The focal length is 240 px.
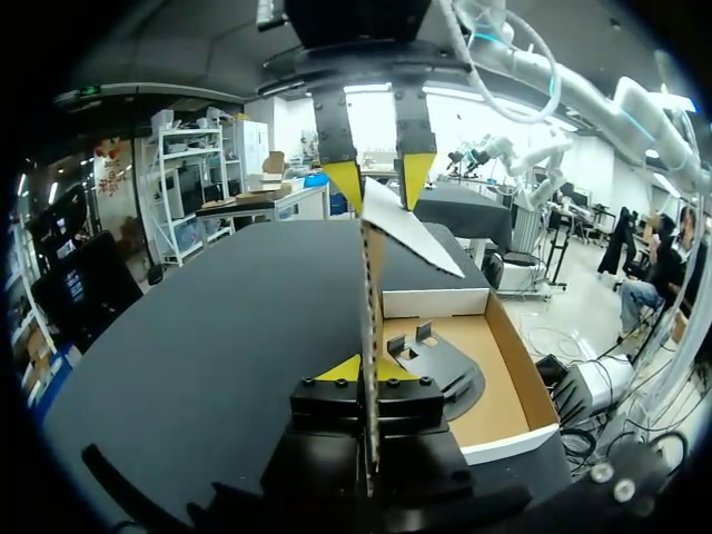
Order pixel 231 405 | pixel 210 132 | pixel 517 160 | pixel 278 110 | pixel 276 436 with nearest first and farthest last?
pixel 276 436
pixel 231 405
pixel 517 160
pixel 210 132
pixel 278 110

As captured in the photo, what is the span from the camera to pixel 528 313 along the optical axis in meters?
1.42

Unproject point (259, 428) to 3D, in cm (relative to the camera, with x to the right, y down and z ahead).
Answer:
(-9.4, 13.6, 15.9)

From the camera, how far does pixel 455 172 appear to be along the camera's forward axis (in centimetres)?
362.3

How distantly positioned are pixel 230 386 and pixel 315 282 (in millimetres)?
231

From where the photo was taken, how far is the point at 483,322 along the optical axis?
0.869ft

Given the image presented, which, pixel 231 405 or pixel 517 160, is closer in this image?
pixel 231 405

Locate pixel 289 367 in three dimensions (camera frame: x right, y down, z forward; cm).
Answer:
(-8.2, 9.9, 22.8)

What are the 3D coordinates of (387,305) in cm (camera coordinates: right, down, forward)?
(2.5, 3.6, 27.8)

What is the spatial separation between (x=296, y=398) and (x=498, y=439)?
168 millimetres

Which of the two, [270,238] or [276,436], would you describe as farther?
[270,238]

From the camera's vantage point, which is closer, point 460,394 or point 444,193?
point 460,394

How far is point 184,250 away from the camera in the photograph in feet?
7.24

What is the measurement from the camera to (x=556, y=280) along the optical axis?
5.858 feet

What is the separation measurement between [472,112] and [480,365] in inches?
196.21

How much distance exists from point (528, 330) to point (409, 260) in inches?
52.69

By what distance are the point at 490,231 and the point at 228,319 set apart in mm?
1214

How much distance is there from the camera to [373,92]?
3579 mm

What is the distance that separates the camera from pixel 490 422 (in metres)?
0.15

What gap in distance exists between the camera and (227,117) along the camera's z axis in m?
2.43

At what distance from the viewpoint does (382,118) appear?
3.82m

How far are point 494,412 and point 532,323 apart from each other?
1575 millimetres

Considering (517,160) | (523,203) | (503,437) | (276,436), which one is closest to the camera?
(503,437)
